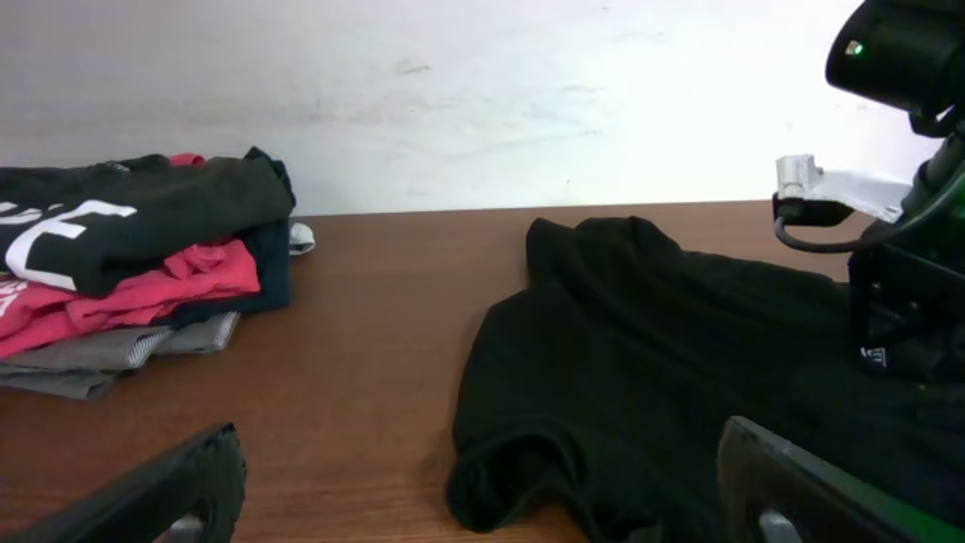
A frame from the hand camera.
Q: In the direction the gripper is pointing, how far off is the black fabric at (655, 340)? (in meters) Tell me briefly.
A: 0.250 m along the approach axis.
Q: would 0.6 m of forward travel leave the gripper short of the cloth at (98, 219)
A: No.
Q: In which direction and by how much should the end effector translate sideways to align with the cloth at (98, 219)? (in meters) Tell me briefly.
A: For the cloth at (98, 219): 0.272 m left.
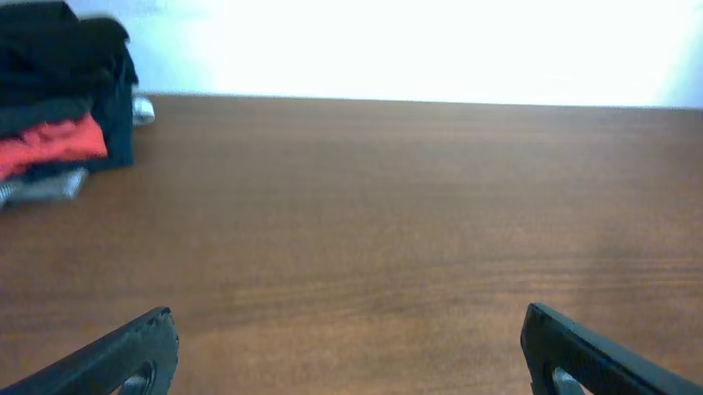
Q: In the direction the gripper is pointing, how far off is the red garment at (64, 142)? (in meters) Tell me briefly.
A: 0.258 m along the approach axis.
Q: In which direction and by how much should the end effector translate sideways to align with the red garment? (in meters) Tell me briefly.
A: For the red garment: 0.278 m left.
